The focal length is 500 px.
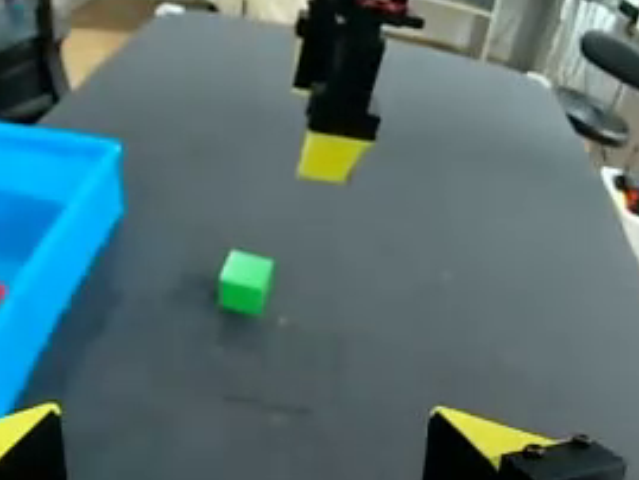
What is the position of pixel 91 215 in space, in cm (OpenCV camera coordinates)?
(-16.2, -1.8, 33.2)

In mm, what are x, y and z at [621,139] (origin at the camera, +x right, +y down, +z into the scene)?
(960, -304, 1350)

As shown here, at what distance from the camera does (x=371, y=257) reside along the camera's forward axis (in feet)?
1.367

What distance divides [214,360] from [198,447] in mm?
64

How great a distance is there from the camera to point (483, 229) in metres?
0.475

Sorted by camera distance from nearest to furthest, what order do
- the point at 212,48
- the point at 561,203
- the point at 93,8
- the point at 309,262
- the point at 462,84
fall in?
the point at 309,262, the point at 561,203, the point at 212,48, the point at 462,84, the point at 93,8

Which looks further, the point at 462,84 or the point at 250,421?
the point at 462,84

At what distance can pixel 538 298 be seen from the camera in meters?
0.417

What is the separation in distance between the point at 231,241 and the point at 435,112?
377 millimetres

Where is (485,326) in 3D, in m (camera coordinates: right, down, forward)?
(0.134, 0.069, 0.383)

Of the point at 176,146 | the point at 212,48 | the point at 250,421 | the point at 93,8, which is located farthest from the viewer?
the point at 93,8

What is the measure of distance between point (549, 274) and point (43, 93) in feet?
3.953

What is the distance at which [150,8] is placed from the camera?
9.439 ft

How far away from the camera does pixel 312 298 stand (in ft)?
1.223

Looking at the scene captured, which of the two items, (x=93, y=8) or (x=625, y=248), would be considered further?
(x=93, y=8)

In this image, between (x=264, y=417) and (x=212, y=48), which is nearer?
(x=264, y=417)

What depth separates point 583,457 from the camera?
7.8 cm

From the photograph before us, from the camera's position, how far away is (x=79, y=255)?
32.7 centimetres

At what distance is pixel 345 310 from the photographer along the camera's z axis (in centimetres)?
37.0

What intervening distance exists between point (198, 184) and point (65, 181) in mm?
123

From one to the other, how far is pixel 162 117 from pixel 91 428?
0.369 metres

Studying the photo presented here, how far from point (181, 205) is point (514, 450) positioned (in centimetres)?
37.7

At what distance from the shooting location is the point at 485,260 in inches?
17.37
